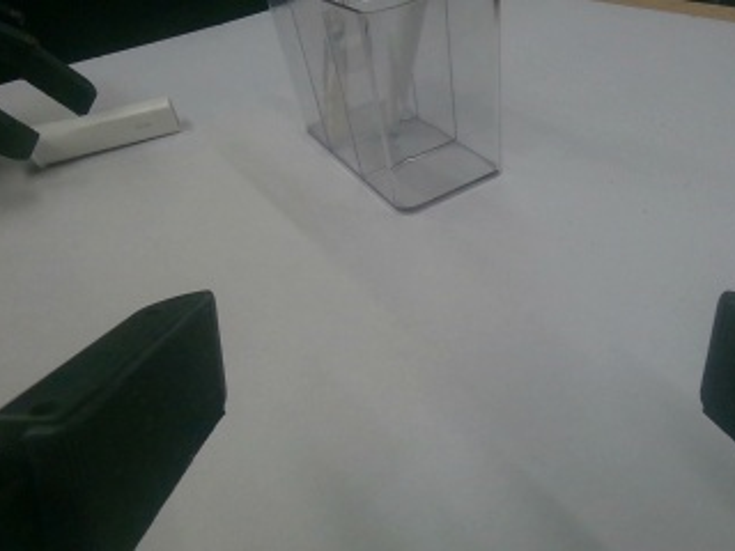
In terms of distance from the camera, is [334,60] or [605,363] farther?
[334,60]

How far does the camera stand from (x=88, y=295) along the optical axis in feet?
0.745

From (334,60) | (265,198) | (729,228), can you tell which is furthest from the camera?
(265,198)

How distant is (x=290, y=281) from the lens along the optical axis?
0.685 feet

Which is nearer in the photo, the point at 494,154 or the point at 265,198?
the point at 494,154

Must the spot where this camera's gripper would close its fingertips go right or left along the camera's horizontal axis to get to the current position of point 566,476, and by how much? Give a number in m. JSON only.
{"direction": "right", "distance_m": 0.034}

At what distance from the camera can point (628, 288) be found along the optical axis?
17.2cm

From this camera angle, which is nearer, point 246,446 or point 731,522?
point 731,522

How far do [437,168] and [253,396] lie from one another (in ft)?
0.415

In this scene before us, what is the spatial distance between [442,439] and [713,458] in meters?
0.071

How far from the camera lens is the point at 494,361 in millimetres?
159

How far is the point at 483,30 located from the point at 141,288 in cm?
17.9

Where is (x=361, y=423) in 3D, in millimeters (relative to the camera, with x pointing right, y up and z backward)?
(-1, -45, -151)

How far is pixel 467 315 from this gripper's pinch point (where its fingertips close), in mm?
68

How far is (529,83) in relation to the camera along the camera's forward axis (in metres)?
0.315

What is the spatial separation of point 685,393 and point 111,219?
0.273 m

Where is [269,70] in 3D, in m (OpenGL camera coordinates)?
(-0.079, 0.169, -0.418)

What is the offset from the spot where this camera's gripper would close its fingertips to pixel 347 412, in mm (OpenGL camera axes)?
(-24, -36, -45)

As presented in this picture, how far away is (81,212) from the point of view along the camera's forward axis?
0.940 feet

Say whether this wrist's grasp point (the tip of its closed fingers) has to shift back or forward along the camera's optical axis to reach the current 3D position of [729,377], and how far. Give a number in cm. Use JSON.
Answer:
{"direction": "back", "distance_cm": 3.5}

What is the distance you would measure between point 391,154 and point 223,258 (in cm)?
8.8

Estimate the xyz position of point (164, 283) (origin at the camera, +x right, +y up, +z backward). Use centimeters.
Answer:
(-8.7, -0.3, -22.4)

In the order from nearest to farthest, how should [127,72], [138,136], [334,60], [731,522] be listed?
[731,522], [334,60], [138,136], [127,72]

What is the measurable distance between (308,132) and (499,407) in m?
0.219

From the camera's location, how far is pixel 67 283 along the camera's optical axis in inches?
9.33

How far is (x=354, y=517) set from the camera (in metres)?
0.131

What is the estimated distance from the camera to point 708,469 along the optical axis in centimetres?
12.1
